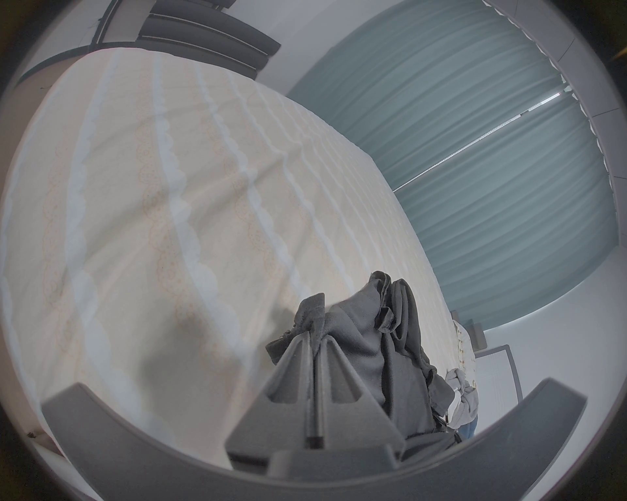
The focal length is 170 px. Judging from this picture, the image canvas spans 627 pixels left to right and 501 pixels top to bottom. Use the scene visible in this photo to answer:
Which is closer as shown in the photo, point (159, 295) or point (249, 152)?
point (159, 295)

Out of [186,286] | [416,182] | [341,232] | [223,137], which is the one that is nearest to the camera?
[186,286]

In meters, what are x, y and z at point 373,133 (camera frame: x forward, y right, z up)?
(1.284, 0.541, 1.045)

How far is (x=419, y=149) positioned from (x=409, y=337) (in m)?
1.51

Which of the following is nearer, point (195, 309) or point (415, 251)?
point (195, 309)

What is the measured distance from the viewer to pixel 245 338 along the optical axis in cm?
10.3

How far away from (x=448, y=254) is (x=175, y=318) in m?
1.73

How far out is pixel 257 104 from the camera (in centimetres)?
25.1

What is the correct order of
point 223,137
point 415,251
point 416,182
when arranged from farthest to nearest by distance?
1. point 416,182
2. point 415,251
3. point 223,137

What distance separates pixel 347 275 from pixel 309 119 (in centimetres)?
48.8

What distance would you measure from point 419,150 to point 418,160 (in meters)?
0.08

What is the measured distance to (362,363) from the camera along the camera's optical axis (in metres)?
0.15

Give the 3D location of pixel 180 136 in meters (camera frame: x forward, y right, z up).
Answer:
(0.118, -0.129, 0.111)

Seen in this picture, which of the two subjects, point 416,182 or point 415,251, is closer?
point 415,251

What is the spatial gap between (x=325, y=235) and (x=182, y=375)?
0.20m

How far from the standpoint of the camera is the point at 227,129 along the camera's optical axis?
0.17 metres

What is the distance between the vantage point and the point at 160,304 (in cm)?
7.4

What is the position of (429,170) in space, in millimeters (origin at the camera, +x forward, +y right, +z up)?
(1144, 955, 652)

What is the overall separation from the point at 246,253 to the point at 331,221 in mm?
152

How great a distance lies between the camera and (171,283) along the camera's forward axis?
8.3cm

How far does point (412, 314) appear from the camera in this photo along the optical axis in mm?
222

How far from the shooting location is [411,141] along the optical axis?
3.747 ft

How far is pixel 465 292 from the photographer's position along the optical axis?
122.5cm
